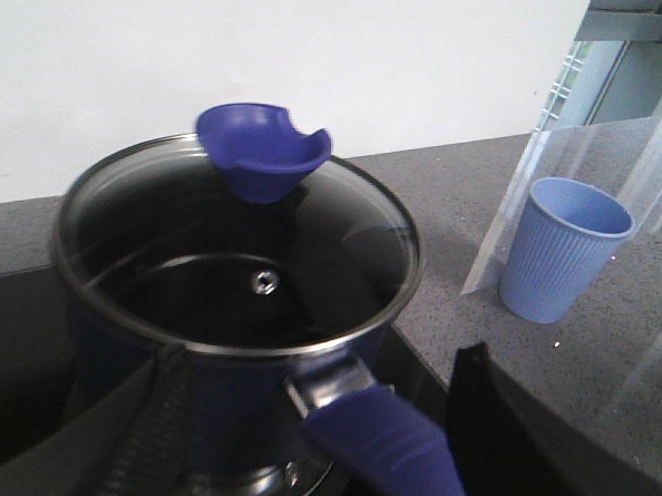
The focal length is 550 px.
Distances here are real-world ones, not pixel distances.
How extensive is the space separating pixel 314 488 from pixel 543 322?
0.25 metres

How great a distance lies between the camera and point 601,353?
44.7 cm

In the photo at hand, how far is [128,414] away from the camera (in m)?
0.08

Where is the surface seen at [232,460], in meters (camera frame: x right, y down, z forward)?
(-0.042, 0.091, 0.241)

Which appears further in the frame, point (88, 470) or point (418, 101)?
point (418, 101)

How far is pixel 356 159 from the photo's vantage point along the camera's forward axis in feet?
2.04

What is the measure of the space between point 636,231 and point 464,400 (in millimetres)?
597

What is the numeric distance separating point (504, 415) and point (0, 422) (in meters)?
0.32

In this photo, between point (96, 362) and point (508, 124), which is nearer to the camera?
point (96, 362)

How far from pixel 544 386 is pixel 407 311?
11.2 cm

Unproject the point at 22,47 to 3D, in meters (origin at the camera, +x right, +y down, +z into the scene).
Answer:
(-0.222, -0.144, 0.392)

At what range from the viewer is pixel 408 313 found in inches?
17.42

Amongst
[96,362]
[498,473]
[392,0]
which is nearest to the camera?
[498,473]

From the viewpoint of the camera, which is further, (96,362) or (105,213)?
(105,213)

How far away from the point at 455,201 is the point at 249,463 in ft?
1.36

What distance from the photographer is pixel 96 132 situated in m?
0.46

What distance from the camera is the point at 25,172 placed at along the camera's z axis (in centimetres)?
44.9

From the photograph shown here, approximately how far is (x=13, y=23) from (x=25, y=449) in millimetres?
283

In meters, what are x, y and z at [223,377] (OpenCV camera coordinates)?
(-0.039, 0.047, 0.203)

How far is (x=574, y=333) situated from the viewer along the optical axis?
0.46m

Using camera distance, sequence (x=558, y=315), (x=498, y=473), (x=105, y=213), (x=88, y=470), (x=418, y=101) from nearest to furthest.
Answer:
(x=88, y=470)
(x=498, y=473)
(x=105, y=213)
(x=558, y=315)
(x=418, y=101)

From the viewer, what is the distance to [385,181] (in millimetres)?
596

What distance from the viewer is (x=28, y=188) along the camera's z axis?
1.507 feet
